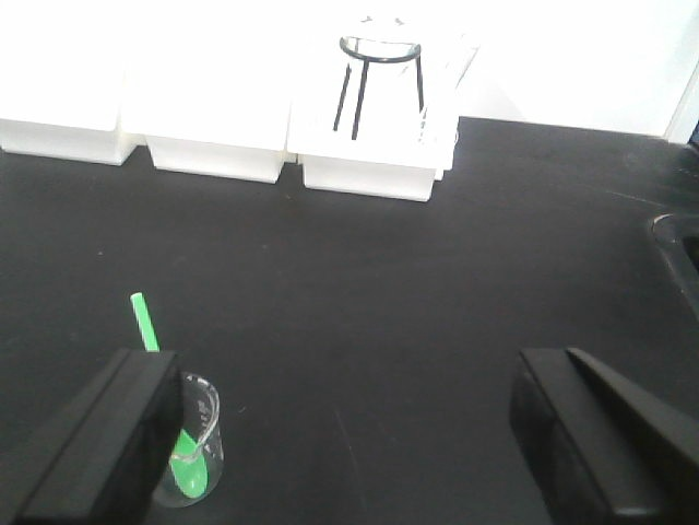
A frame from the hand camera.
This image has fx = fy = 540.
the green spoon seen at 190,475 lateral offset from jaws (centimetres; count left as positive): 9.1
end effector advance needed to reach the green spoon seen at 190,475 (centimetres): 14.6
